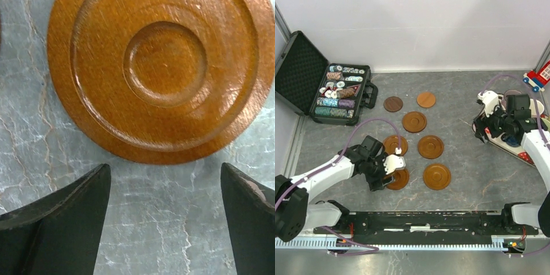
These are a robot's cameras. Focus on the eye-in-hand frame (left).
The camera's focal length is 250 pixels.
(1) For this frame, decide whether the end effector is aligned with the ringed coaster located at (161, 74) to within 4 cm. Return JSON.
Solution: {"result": false}
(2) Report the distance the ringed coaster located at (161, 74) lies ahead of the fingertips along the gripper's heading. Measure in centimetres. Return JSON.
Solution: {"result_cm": 2.5}
